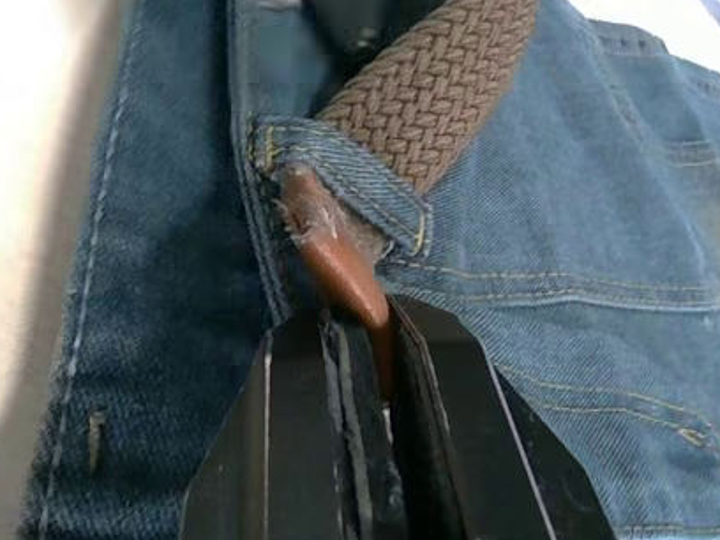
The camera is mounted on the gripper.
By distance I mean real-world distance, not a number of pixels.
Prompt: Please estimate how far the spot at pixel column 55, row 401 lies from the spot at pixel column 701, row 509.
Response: 181 millimetres

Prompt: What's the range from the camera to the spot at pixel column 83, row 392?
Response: 104 millimetres

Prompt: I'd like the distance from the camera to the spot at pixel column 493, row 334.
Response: 184 millimetres

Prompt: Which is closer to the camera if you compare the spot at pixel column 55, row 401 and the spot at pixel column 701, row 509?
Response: The spot at pixel column 55, row 401

